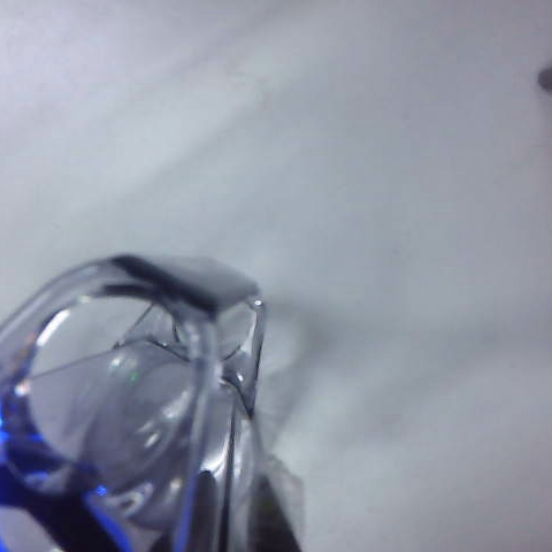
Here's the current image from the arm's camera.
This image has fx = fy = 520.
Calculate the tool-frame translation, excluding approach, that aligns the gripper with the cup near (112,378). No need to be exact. Move 4 centimetres to the left and 3 centimetres down.
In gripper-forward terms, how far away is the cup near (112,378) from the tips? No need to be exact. 6 centimetres ahead.
